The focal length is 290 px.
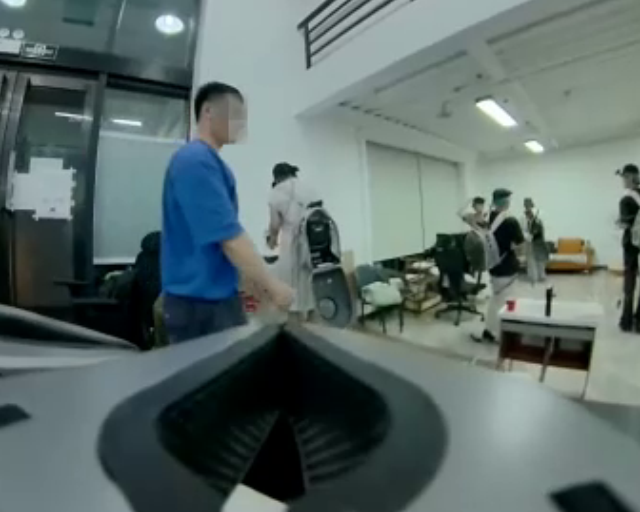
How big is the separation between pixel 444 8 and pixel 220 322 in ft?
8.005

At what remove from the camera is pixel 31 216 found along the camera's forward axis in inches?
70.40

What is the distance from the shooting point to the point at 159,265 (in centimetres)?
165.7

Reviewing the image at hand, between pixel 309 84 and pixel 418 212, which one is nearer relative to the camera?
pixel 309 84

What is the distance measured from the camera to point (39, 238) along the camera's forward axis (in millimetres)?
1864

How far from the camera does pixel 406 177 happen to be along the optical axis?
471.1cm

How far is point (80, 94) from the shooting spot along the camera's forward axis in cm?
185.7

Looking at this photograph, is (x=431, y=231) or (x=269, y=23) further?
(x=431, y=231)

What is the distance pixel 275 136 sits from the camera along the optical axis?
290.5 cm

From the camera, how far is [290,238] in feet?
6.808

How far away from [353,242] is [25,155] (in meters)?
3.682

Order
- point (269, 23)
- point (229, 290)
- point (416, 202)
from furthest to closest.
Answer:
point (416, 202) → point (269, 23) → point (229, 290)

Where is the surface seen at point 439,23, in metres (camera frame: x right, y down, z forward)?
(0.944, -1.635, 1.617)

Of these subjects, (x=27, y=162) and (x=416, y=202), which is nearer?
(x=27, y=162)

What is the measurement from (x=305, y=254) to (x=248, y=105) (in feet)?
5.818

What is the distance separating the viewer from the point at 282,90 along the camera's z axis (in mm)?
2890

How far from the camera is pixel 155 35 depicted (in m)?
2.165

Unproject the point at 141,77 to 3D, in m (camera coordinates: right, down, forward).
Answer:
(-1.765, -1.699, 2.141)

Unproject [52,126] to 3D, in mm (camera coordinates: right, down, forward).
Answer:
(-2409, -1028, 1763)

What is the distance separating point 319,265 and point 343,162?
1.979 meters

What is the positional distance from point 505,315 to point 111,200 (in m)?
3.269

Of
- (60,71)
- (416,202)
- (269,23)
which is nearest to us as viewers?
(60,71)

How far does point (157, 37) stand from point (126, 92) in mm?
743
